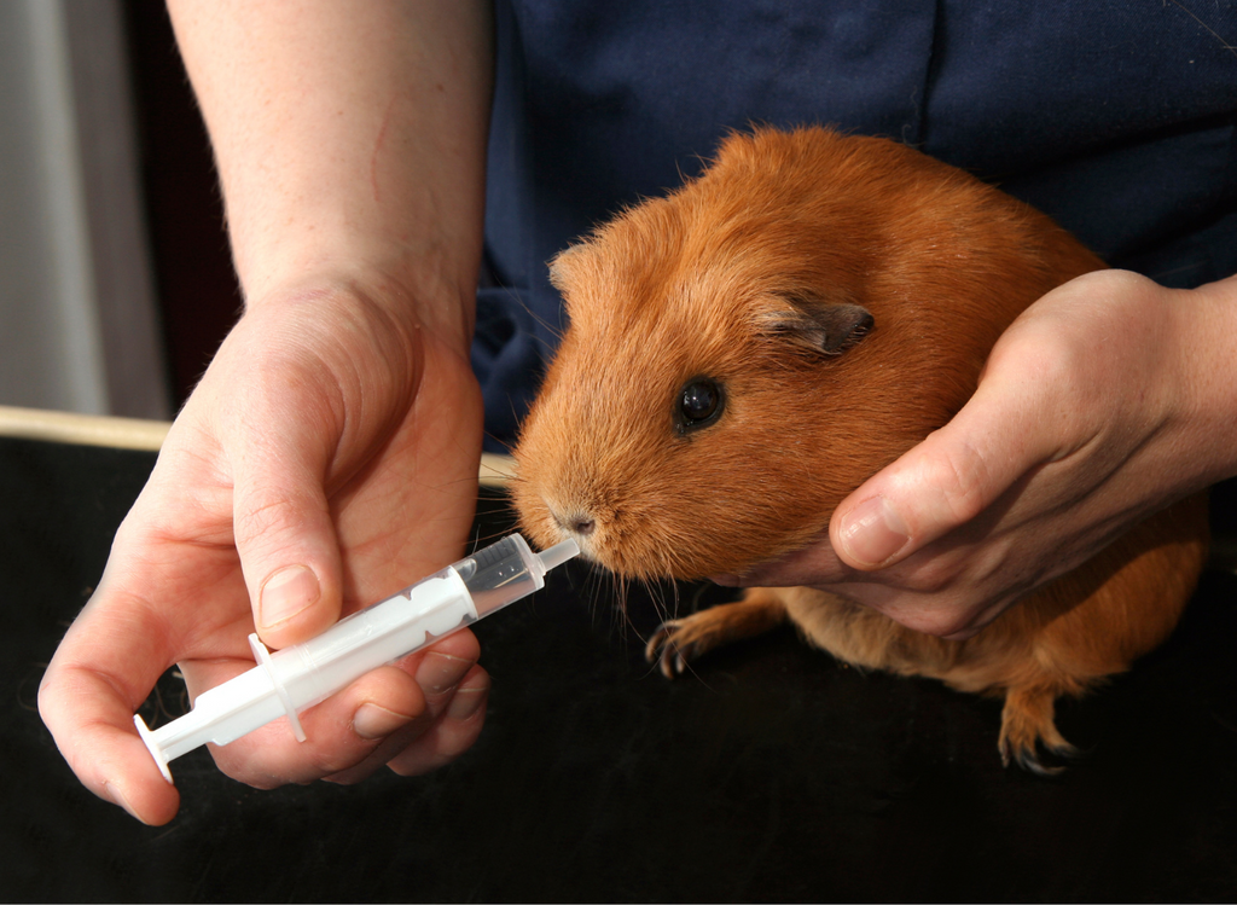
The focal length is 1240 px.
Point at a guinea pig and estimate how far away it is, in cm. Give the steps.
Position in the image: (814, 405)
Opposite edges: (591, 237), (1140, 653)
Size in the image = sqrt((1140 - 591)^2 + (653 - 237)^2) = 689 px
Actual size: about 18.5 cm
Distance from the camera = focal length * actual size / size in the image = 1240 * 18.5 / 689 = 33.3 cm
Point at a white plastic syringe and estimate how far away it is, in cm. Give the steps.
Position in the image: (356, 645)
Opposite edges: (152, 749), (571, 541)
Size in the image = sqrt((571 - 152)^2 + (749 - 541)^2) = 468 px
Actual size: about 11.8 cm
Distance from the camera = focal length * actual size / size in the image = 1240 * 11.8 / 468 = 31.3 cm
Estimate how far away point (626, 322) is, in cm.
33.5
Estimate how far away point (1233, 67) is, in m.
0.38
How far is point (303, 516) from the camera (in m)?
0.30
